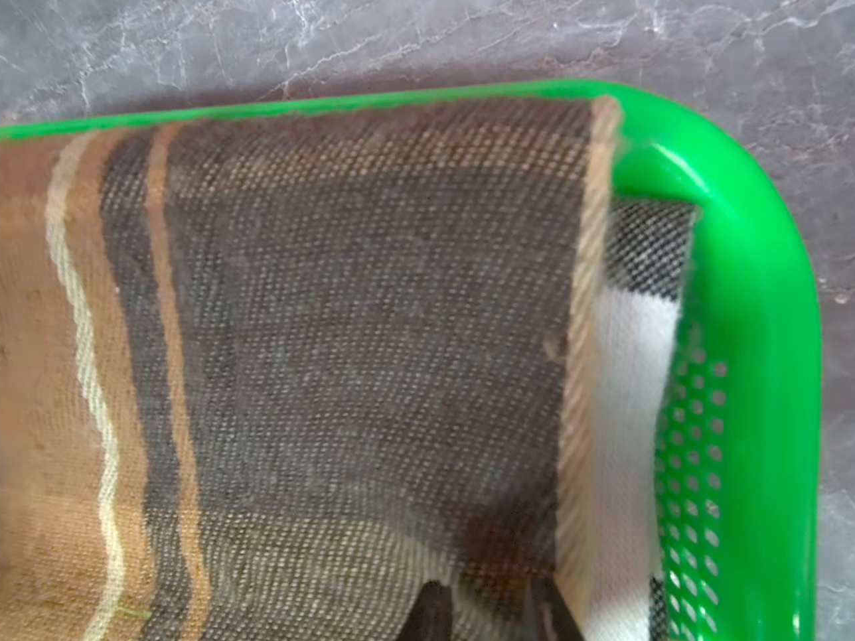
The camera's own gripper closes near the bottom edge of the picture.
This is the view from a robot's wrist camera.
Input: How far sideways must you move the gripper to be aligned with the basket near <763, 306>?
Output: Right by 7.0 cm
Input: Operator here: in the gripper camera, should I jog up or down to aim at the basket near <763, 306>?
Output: Up
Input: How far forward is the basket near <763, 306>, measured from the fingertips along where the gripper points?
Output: 4.4 cm
